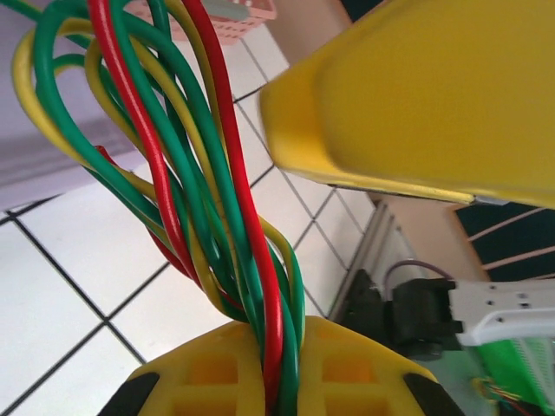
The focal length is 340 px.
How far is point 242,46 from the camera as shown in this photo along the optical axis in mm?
513

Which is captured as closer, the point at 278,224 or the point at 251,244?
the point at 251,244

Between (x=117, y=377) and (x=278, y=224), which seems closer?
(x=117, y=377)

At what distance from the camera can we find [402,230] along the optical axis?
0.730 meters

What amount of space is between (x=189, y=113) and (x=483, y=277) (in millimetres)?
792

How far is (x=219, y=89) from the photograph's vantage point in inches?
2.61

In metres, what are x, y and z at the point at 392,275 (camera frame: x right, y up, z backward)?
(0.217, -0.121, -0.636)

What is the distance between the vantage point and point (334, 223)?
54.5cm

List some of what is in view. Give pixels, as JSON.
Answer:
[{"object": "cables", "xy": [217, 217]}]

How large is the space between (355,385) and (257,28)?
0.604 metres

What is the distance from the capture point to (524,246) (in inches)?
24.71

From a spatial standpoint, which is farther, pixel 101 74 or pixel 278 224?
pixel 278 224

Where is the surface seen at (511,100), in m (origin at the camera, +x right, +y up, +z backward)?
(0.025, 0.012, -0.037)

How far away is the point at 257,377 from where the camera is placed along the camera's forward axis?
6.5 cm

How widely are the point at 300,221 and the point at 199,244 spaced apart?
412 mm

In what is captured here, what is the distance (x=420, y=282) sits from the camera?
41.1 centimetres

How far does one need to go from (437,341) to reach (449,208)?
36.5 cm

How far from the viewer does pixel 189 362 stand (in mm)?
71
